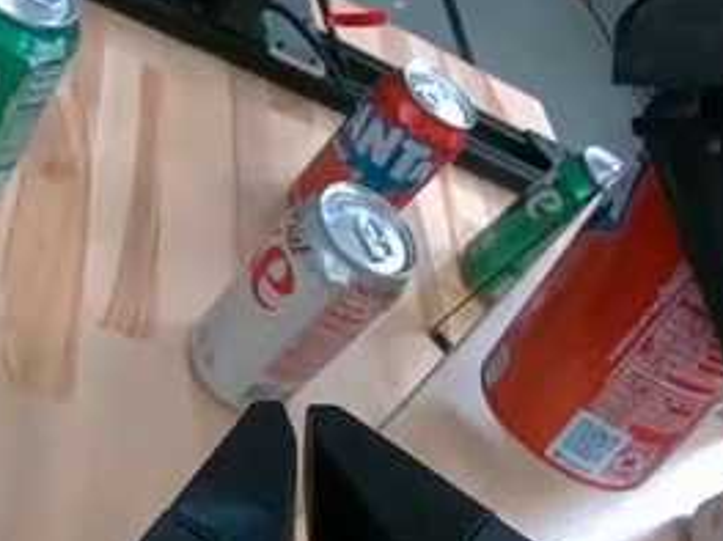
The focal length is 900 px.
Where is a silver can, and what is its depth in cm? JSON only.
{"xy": [325, 278], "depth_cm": 39.5}
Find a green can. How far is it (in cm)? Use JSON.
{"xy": [1, 34], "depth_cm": 37.0}
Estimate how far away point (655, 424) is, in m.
0.261
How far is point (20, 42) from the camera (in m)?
0.374
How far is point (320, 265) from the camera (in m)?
0.394
